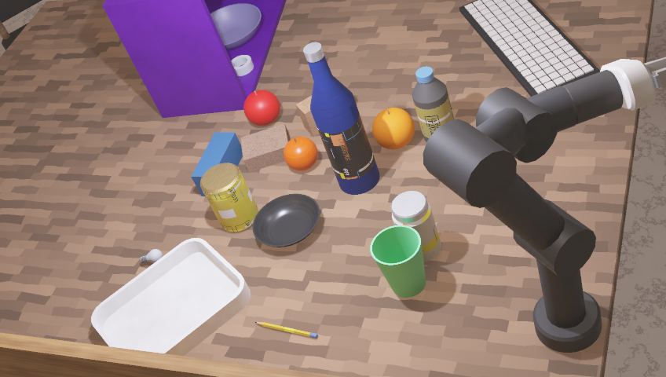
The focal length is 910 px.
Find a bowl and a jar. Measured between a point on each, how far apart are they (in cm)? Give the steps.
Bowl: at (286, 220), depth ≈ 162.3 cm
Jar: at (418, 220), depth ≈ 140.7 cm
Difference in the image plane ≈ 21.6 cm
Depth difference = 162.3 - 140.7 = 21.6 cm
Distance = √(difference in the image plane² + depth difference²) = √(21.6² + 21.6²) = 30.5 cm
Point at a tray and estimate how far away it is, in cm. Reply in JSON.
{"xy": [173, 301], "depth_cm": 156.0}
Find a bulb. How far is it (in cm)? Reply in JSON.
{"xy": [151, 256], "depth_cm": 162.6}
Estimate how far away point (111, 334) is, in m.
1.547
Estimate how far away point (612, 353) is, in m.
2.341
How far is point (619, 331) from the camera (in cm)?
238.1
